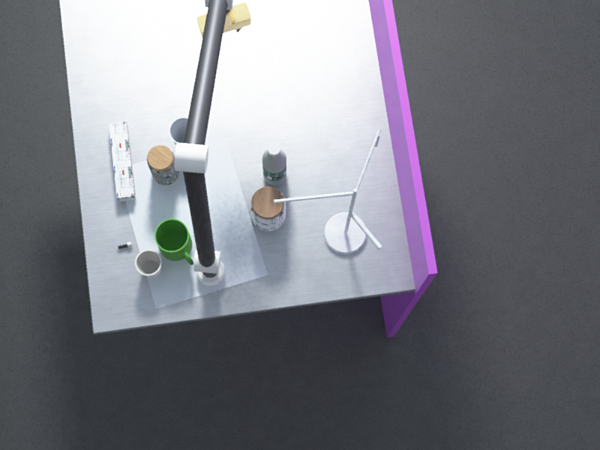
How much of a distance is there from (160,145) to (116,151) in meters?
0.162

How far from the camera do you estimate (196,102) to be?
2324 millimetres

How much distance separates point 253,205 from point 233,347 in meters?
1.030

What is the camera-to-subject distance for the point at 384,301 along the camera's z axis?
3766 millimetres

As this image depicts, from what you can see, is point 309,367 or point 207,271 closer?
point 207,271

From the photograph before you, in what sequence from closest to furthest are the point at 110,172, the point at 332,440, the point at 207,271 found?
the point at 207,271 < the point at 110,172 < the point at 332,440

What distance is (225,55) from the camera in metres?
3.119

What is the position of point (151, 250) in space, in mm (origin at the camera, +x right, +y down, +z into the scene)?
(-363, 62, 2918)

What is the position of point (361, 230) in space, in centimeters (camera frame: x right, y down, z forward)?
(15.4, 1.4, 300.6)

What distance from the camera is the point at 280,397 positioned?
3.783 meters

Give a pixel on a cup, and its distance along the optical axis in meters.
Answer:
(148, 263), 2.989 meters

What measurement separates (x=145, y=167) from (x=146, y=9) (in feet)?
1.424

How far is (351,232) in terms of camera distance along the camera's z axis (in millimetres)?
3005

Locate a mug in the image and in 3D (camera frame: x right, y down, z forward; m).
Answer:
(174, 240), at (-0.317, 0.039, 3.003)

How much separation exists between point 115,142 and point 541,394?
1.642 m

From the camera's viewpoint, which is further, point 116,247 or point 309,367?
point 309,367

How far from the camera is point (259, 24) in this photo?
10.302ft

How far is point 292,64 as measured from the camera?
3.117 metres

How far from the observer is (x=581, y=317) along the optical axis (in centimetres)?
385.2
